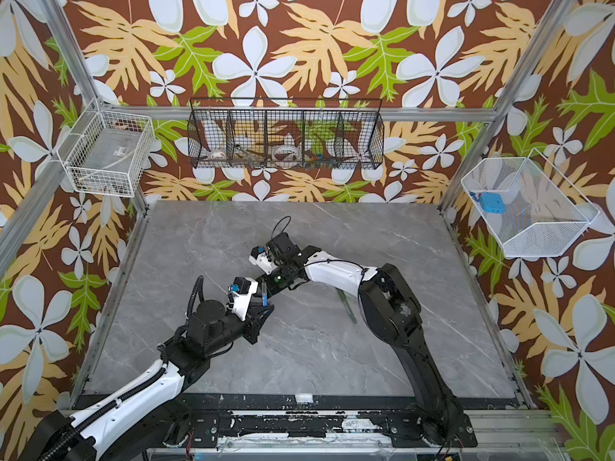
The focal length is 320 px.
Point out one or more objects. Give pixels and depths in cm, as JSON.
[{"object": "green pen", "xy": [350, 311], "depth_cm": 94.9}, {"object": "black wire basket", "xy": [309, 134], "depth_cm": 99.5}, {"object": "black base rail", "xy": [216, 421], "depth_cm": 76.4}, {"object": "blue object in basket", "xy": [491, 201], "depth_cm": 87.5}]
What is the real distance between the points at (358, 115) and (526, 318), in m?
0.73
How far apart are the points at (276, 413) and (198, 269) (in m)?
0.50
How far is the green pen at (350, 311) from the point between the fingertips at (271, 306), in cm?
28.7
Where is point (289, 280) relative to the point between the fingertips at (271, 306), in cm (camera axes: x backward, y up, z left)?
-7.3, 5.4, -4.8
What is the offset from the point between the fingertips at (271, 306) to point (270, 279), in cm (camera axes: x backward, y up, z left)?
-10.5, 5.3, 0.4
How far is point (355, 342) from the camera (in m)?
0.89
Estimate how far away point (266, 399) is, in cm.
81.9
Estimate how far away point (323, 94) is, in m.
0.92
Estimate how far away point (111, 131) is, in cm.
95.2
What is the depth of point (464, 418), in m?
0.77
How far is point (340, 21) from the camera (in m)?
0.77
